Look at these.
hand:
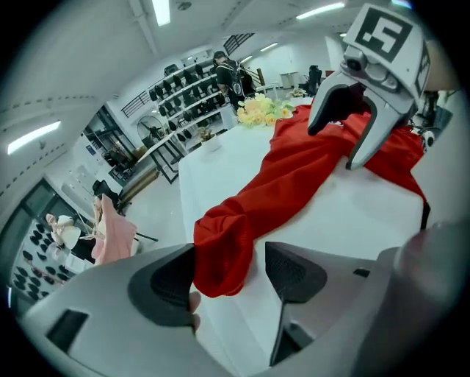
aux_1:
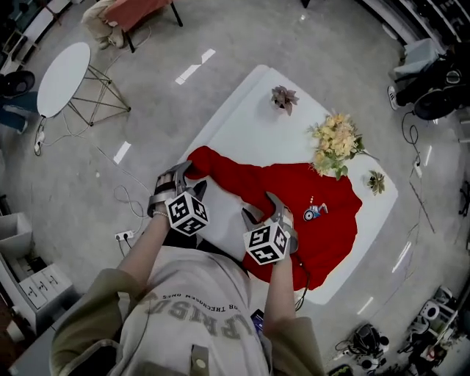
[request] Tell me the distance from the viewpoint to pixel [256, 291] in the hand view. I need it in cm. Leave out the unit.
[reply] 9.6
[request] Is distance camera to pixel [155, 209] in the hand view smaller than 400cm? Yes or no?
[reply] Yes
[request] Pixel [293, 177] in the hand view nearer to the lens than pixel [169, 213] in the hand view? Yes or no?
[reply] Yes
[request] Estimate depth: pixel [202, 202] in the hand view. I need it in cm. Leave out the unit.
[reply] 22.3
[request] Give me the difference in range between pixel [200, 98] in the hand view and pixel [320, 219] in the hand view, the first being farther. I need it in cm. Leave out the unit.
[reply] 201.7
